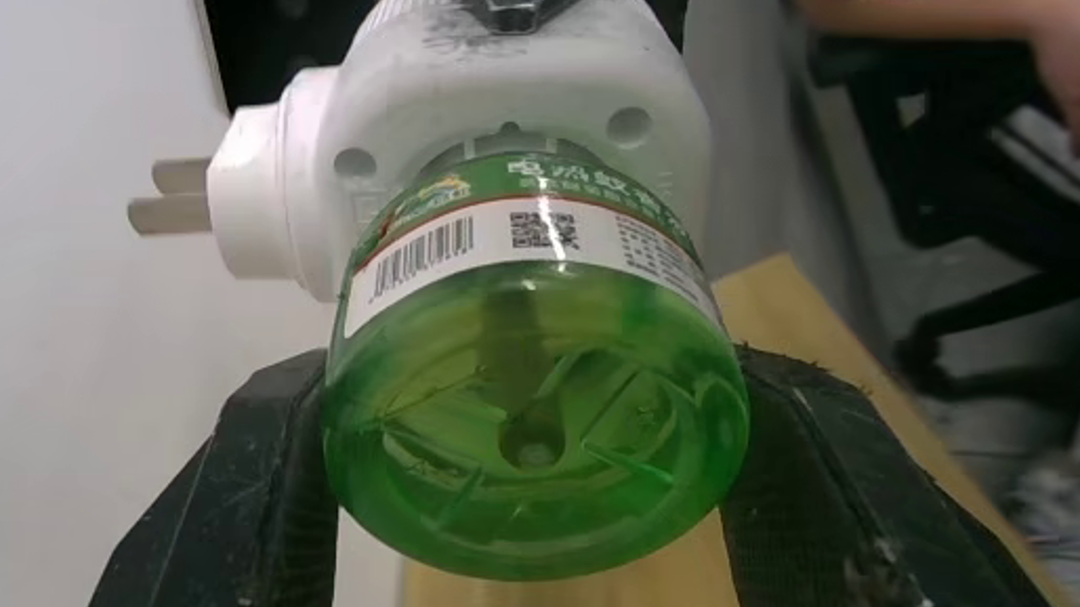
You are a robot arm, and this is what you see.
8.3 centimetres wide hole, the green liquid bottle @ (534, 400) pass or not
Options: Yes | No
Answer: Yes
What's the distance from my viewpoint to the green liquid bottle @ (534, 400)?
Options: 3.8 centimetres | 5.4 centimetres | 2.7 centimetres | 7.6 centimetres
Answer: 7.6 centimetres
